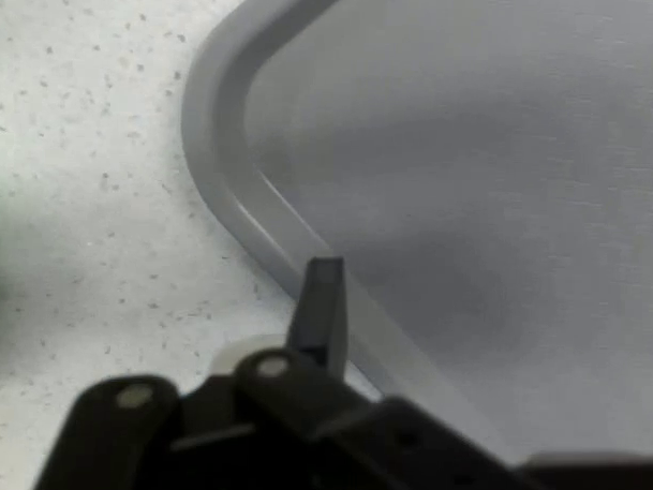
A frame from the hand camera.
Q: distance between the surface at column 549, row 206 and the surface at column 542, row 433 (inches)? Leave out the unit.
4.3
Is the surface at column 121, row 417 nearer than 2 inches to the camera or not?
no
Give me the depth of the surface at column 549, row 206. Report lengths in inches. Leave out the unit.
12.2
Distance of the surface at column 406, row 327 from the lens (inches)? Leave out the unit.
13.2
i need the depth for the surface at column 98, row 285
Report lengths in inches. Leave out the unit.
13.5
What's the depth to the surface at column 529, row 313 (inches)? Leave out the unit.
12.9
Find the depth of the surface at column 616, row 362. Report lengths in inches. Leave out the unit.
13.2
